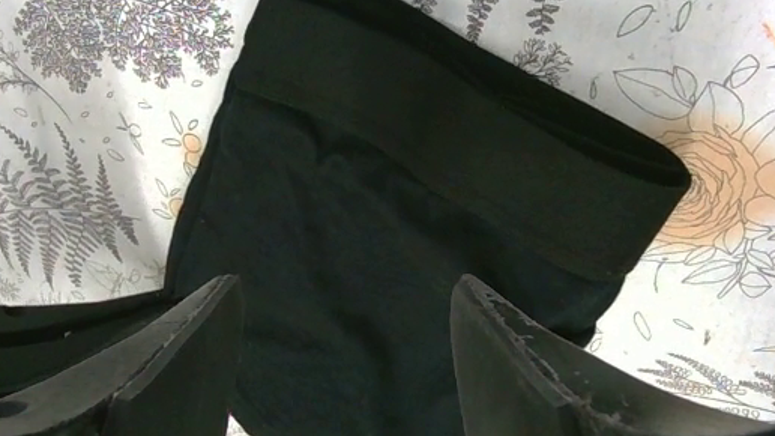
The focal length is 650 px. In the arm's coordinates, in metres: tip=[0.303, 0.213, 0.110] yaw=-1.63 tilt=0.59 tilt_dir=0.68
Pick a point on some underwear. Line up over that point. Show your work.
Underwear: at (404, 169)
Spot straight below the gripper: (457, 148)
Error right in the picture: about -0.021 m
Error up in the picture: about -0.013 m
Picture right, in the arm's axes = (cos(yaw), sin(yaw)) = (cos(-1.63), sin(-1.63)) = (-0.059, -0.998)
Picture up, in the arm's axes = (-sin(yaw), cos(yaw)) = (0.998, -0.059)
Move = error right * picture right + error up * picture up = -0.021 * (-0.059, -0.998) + (-0.013) * (0.998, -0.059) = (-0.012, 0.022) m
Goal = tip + move = (0.303, 0.213) + (-0.012, 0.022) = (0.291, 0.235) m
Distance to move = sqrt((-0.012)^2 + 0.022^2) = 0.025 m
Lined up before moving (within 0.02 m)? 0.025 >= 0.02, so no
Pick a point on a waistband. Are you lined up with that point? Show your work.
Waistband: at (352, 59)
Spot straight below the gripper: (457, 148)
Error right in the picture: about -0.041 m
Error up in the picture: about 0.028 m
Picture right, in the arm's axes = (cos(yaw), sin(yaw)) = (cos(-1.63), sin(-1.63)) = (-0.059, -0.998)
Picture up, in the arm's axes = (-sin(yaw), cos(yaw)) = (0.998, -0.059)
Move = error right * picture right + error up * picture up = -0.041 * (-0.059, -0.998) + 0.028 * (0.998, -0.059) = (0.030, 0.039) m
Goal = tip + move = (0.303, 0.213) + (0.030, 0.039) = (0.333, 0.252) m
Distance to move = sqrt(0.030^2 + 0.039^2) = 0.049 m
Lined up (within 0.02 m)? 0.049 >= 0.02, so no
